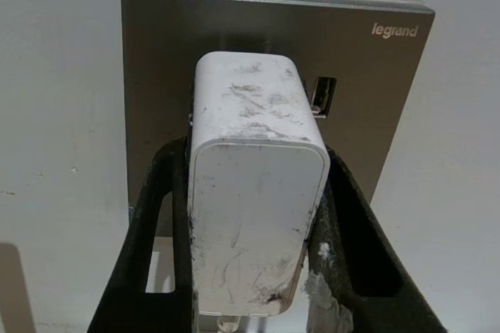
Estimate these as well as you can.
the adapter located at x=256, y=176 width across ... 0.030 m.
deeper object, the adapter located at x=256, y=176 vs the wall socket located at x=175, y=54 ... The wall socket.
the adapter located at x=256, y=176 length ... 0.071 m.
